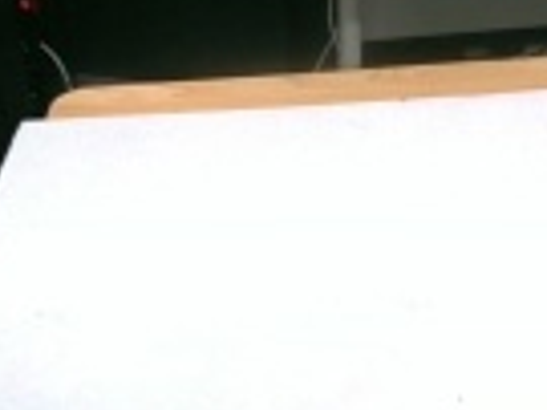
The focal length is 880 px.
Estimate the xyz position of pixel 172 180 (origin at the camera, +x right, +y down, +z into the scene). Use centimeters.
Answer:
(-4.8, -1.2, 40.5)

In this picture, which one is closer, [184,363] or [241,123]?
[184,363]

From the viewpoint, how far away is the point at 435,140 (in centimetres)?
43.6

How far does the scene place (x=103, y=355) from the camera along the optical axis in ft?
0.967

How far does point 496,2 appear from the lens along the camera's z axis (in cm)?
194.3

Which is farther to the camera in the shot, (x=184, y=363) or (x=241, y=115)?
(x=241, y=115)

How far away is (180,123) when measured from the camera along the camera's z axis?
0.466m

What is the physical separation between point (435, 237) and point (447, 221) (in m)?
0.014

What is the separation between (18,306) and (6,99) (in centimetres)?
137.1

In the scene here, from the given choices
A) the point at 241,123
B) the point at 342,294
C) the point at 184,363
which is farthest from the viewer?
the point at 241,123

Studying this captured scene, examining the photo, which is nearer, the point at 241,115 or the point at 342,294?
the point at 342,294

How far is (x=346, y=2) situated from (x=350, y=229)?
157.7 centimetres

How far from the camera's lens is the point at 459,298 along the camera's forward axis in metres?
0.320

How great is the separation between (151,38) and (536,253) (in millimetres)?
2016

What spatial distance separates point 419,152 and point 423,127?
29 mm

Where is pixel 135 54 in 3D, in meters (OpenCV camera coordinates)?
(-0.368, -0.397, 2.286)

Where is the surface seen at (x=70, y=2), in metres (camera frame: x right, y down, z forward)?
(-0.531, -0.529, 2.221)

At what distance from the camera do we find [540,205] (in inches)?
14.84

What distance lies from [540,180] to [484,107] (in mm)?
85

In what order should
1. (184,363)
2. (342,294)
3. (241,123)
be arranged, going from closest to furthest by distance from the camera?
(184,363) < (342,294) < (241,123)

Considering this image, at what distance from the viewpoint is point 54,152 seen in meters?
0.436

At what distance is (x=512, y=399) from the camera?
27.5 cm

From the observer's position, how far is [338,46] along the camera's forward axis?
6.415ft
